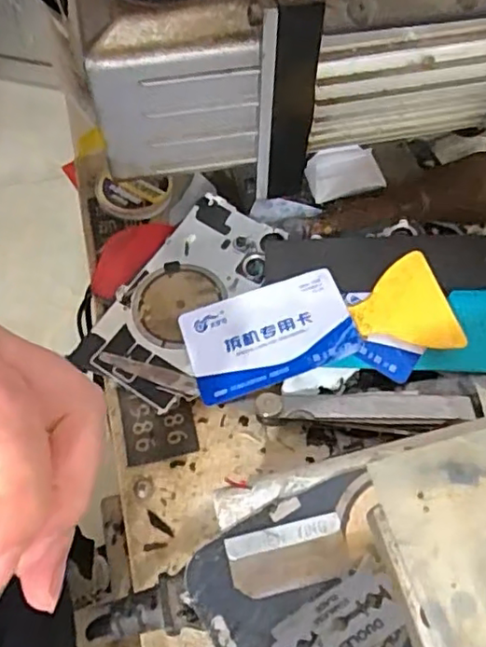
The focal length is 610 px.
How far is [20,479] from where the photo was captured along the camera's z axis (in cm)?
16.2

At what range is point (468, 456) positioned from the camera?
173 millimetres

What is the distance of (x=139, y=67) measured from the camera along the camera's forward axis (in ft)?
0.871

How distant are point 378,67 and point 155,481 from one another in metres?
0.234

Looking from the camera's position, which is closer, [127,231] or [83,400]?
[83,400]

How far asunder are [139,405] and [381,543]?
0.179 meters

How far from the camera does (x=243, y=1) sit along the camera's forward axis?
0.259 m

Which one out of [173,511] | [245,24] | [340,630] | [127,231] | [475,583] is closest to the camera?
[475,583]

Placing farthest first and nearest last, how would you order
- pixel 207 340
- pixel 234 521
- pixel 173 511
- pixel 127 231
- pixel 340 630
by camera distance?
1. pixel 127 231
2. pixel 207 340
3. pixel 173 511
4. pixel 234 521
5. pixel 340 630

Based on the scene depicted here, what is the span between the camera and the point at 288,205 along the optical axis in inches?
14.35

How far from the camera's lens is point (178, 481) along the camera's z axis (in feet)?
0.986

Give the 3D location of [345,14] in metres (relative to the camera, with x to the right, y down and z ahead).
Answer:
(0.048, -0.147, 0.278)

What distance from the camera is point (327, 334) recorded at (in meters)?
0.316

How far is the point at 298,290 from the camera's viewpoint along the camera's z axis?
32.9 cm

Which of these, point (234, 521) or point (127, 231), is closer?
point (234, 521)

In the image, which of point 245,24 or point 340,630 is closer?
point 340,630

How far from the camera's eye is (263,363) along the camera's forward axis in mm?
316

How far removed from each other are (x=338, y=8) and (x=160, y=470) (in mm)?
235

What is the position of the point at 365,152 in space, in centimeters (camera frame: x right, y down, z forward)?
(7.7, -10.9, 38.0)

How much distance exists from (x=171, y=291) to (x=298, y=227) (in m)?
0.088

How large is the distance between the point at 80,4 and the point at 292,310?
0.180m

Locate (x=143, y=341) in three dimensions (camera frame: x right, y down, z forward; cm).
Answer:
(-5.4, 0.9, 33.3)

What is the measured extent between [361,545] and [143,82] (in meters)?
0.211
